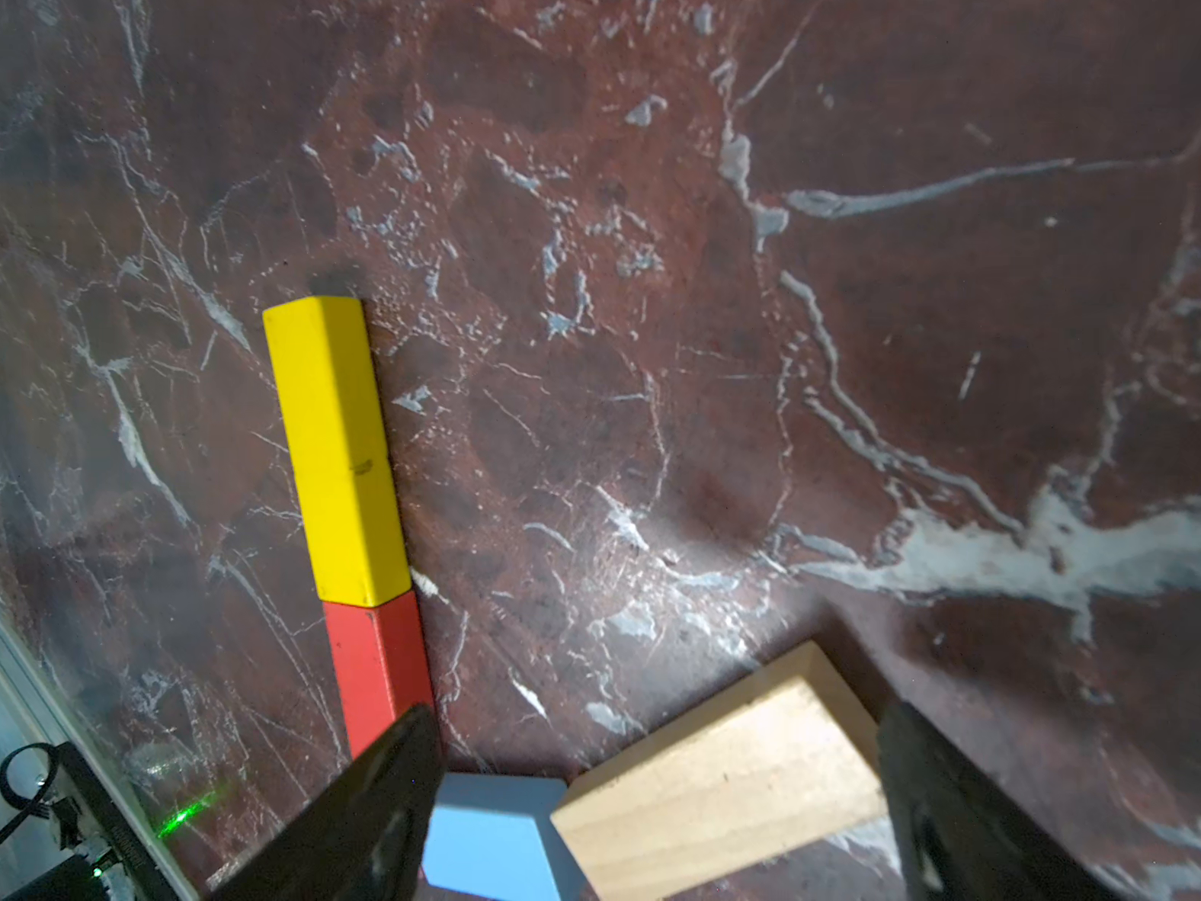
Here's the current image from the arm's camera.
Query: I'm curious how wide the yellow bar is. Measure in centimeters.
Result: 3.2
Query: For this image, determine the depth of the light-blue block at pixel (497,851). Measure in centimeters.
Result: 15.4
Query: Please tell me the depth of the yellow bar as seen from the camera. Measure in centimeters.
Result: 15.3
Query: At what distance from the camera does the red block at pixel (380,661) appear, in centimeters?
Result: 16.4
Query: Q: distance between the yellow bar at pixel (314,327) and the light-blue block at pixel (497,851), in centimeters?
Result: 15.6
